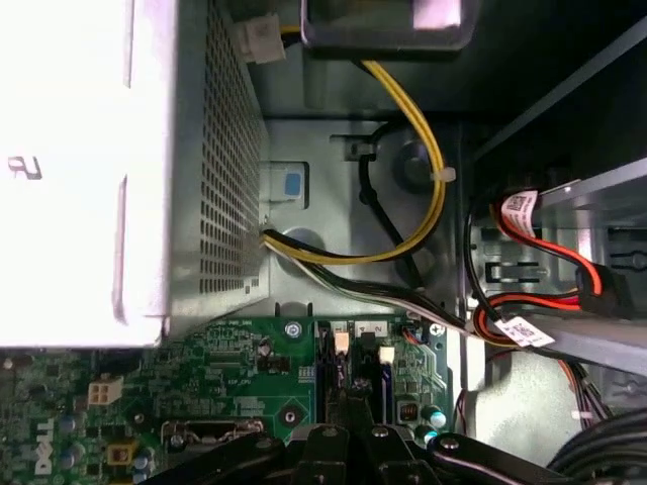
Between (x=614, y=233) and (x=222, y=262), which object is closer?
(x=222, y=262)

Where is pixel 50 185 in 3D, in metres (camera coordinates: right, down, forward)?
(-0.044, -0.010, 0.065)

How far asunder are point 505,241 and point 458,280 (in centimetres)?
3.3

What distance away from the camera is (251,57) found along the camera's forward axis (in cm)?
13.9

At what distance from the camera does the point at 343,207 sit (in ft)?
0.722

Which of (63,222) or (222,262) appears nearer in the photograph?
(63,222)

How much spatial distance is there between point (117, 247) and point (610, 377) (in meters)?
0.188

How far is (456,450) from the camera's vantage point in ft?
0.336

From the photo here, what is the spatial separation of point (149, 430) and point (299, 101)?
0.181 meters

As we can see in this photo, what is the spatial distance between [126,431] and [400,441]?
6.17 inches

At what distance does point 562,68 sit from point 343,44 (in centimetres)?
13.5

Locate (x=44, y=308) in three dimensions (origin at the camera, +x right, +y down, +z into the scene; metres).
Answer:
(-0.044, 0.010, 0.064)

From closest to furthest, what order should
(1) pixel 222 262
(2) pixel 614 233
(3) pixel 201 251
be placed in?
(3) pixel 201 251 < (1) pixel 222 262 < (2) pixel 614 233

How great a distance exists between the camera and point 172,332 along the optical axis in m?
0.066

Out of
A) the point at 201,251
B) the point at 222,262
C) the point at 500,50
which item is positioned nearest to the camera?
the point at 201,251

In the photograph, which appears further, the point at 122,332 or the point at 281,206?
the point at 281,206

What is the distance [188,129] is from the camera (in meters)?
0.076

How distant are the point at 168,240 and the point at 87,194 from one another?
0.015 metres

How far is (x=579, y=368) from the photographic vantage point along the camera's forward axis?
6.97 inches

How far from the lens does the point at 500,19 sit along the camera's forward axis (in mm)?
131

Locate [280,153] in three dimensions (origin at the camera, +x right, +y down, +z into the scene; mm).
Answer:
(-23, -53, 222)

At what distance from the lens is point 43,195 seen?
0.065m

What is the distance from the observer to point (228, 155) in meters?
0.114
